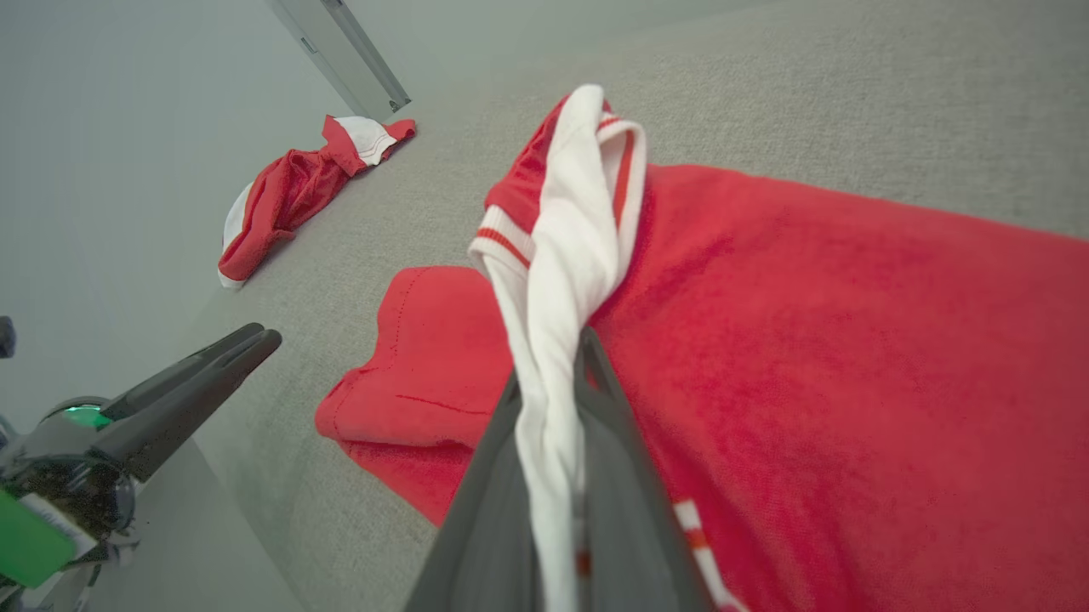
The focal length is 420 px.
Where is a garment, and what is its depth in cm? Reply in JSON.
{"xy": [300, 181], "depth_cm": 42.0}
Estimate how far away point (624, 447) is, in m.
0.069
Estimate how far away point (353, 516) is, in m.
0.167
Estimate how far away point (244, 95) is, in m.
0.917
